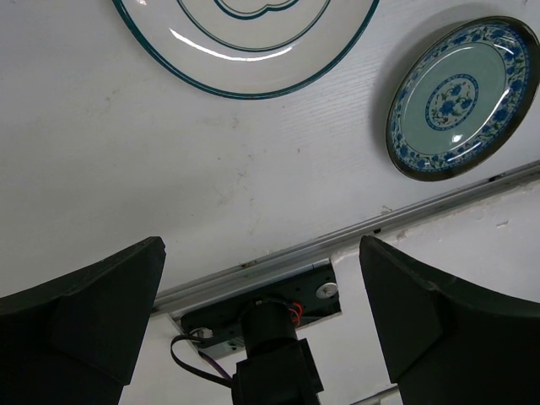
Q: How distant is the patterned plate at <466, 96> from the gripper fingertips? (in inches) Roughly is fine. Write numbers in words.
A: eleven inches
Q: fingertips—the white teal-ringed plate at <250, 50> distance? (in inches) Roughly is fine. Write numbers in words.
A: six inches
